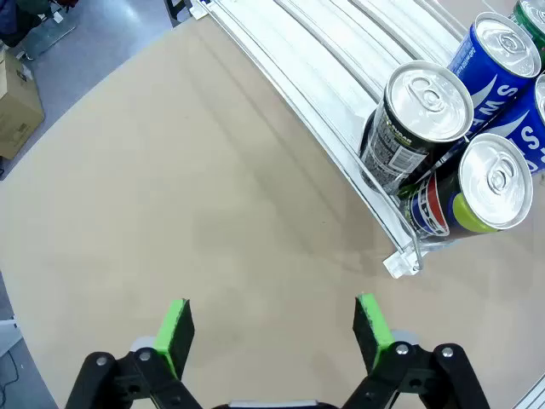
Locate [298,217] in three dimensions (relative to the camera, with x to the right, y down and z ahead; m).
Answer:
(0.022, 0.008, 0.265)

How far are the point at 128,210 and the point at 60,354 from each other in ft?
0.650

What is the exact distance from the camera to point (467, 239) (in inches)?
9.56

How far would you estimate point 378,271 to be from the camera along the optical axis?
0.815ft

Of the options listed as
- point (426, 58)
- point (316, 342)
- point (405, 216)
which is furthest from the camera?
point (426, 58)

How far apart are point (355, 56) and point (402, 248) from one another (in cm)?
19.5

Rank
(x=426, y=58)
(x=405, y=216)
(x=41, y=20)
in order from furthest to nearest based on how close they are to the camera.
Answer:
(x=41, y=20) → (x=426, y=58) → (x=405, y=216)

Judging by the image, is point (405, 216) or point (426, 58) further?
point (426, 58)

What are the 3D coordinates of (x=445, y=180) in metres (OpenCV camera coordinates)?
(0.094, -0.015, 0.148)

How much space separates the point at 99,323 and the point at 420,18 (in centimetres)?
49.3

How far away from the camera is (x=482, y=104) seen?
0.521 ft

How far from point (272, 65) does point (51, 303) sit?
0.365 m

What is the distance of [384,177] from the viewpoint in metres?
0.208

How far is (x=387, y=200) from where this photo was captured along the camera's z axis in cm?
23.3

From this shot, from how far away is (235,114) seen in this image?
0.289 m

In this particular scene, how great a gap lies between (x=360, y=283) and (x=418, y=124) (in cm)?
15.2

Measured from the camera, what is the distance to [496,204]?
0.420 ft

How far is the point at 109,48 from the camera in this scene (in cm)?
144.6

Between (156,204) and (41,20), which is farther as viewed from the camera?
(41,20)

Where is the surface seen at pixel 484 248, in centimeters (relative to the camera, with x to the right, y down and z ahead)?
(19.9, 3.8, 23.9)

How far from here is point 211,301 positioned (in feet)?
0.856

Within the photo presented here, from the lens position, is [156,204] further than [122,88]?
No

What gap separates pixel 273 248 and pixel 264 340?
0.082 meters
